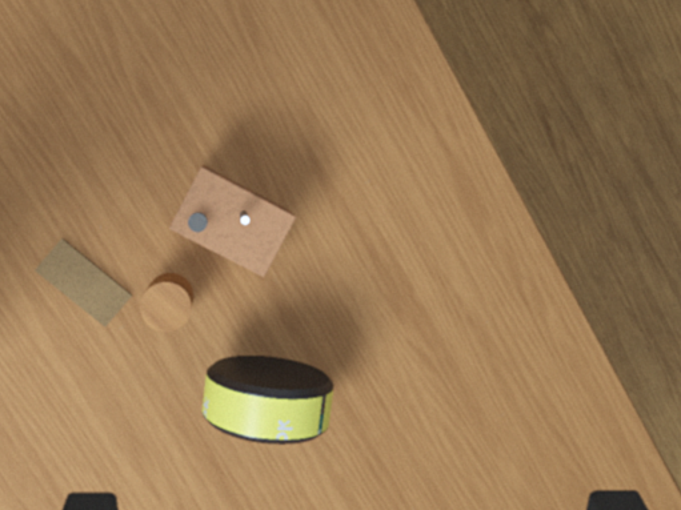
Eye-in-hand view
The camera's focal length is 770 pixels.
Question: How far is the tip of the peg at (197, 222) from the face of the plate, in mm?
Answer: 6

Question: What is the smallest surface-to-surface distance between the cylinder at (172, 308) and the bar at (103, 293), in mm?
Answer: 10

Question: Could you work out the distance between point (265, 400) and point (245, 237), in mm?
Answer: 101

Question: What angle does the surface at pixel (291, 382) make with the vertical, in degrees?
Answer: 0

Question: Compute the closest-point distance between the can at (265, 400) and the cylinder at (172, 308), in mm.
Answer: 33

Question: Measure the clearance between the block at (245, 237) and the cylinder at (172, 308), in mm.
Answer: 32

